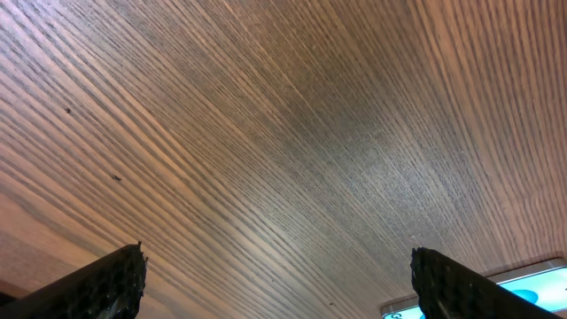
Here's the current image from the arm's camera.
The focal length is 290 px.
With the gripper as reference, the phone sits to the right.
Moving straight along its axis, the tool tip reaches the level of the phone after 8.7 centimetres.
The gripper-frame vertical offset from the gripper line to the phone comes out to 11.0 centimetres down.
